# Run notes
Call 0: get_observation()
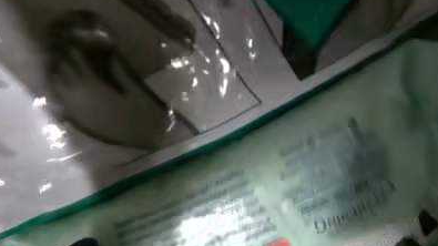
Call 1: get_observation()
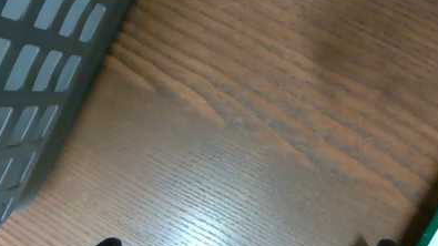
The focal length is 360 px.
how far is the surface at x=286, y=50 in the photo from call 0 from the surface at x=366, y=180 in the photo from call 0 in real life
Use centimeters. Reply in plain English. A straight line from the surface at x=366, y=180 in the photo from call 0 to the surface at x=286, y=50 in the photo from call 0 would be 3.7 centimetres long.
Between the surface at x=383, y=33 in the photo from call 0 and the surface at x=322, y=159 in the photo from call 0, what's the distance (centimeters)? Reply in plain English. The surface at x=383, y=33 in the photo from call 0 and the surface at x=322, y=159 in the photo from call 0 sit about 3.0 centimetres from each other.
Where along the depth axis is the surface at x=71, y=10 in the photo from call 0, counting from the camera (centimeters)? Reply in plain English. By my estimate, the surface at x=71, y=10 in the photo from call 0 is 6.6 centimetres from the camera.
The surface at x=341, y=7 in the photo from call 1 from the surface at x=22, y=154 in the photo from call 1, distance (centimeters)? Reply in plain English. The estimated distance from the surface at x=22, y=154 in the photo from call 1 to the surface at x=341, y=7 in the photo from call 1 is 23.9 centimetres.
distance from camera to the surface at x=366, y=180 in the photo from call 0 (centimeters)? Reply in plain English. Measured from the camera, the surface at x=366, y=180 in the photo from call 0 is 8.2 centimetres away.
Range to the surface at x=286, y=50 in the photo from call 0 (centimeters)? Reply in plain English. The range from the camera to the surface at x=286, y=50 in the photo from call 0 is 7.0 centimetres.
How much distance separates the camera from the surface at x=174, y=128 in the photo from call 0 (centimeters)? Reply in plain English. The photo places the surface at x=174, y=128 in the photo from call 0 at a depth of 7.8 centimetres.
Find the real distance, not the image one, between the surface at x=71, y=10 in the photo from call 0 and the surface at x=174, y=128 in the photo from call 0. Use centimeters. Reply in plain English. Straight-line distance, the surface at x=71, y=10 in the photo from call 0 to the surface at x=174, y=128 in the photo from call 0: 2.9 centimetres.
